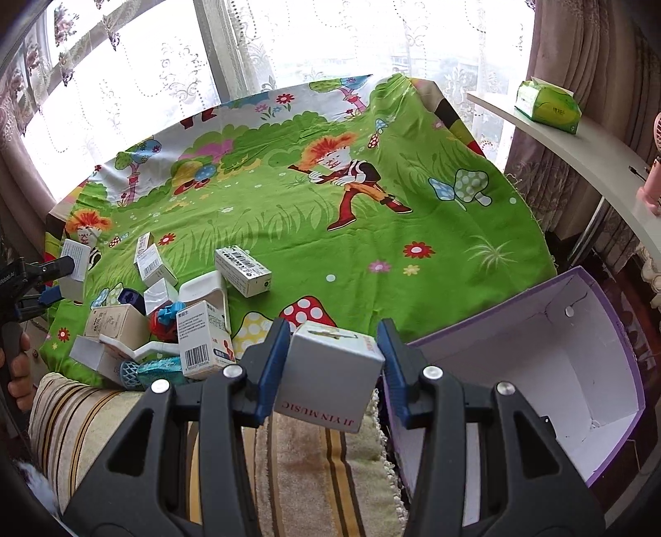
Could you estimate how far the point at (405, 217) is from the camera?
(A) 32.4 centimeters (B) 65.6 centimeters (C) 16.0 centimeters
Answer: A
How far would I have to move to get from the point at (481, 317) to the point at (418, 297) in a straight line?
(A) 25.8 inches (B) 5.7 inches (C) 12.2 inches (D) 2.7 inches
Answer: D
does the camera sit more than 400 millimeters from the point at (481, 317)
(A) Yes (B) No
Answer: B
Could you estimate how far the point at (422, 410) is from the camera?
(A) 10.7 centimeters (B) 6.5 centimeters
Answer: B
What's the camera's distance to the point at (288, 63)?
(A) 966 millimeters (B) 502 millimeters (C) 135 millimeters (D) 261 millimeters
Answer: B
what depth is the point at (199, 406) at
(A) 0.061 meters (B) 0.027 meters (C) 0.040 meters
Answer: A
